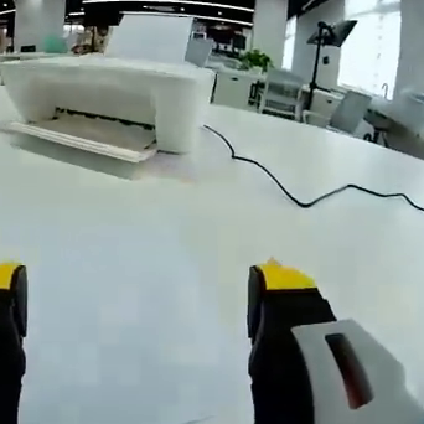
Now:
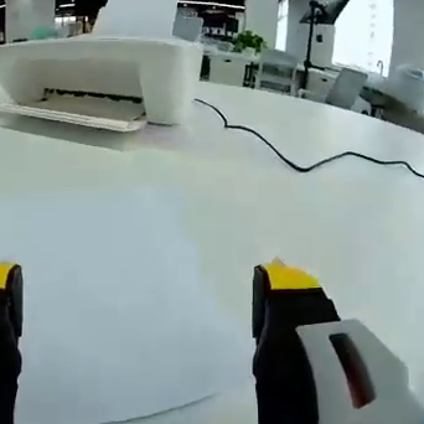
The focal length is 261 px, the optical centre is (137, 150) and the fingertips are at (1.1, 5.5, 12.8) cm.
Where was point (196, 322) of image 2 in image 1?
[200, 348]
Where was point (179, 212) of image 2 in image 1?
[186, 246]
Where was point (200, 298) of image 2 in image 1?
[204, 326]
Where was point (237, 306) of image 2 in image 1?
[236, 334]
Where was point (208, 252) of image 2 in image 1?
[213, 284]
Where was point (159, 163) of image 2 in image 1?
[167, 193]
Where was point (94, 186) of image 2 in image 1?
[106, 218]
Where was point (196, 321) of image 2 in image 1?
[200, 347]
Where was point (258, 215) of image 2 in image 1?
[261, 250]
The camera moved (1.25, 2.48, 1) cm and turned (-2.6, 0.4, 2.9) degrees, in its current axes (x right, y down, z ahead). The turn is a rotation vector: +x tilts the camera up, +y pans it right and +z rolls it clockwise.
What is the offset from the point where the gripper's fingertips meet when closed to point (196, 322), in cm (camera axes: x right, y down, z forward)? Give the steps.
Same point in image 1: (200, 348)
Lens distortion: too large to triangulate
Depth ~ 13.3 cm
Right of the camera ~ 3.6 cm
Down from the camera ~ 10.7 cm
Offset = (right, down, depth) - fingertips = (3.6, 10.7, 13.3) - (1.1, 5.5, 12.8) = (2.5, 5.2, 0.5) cm
Between the fingers? no
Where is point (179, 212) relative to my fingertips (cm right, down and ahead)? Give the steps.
Same point in image 1: (186, 246)
Lens distortion: too large to triangulate
Depth ~ 23.8 cm
Right of the camera ~ 3.9 cm
Down from the camera ~ 5.9 cm
Offset = (right, down, depth) - fingertips = (3.9, 5.9, 23.8) - (1.1, 5.5, 12.8) = (2.8, 0.4, 11.0) cm
Between the fingers? no
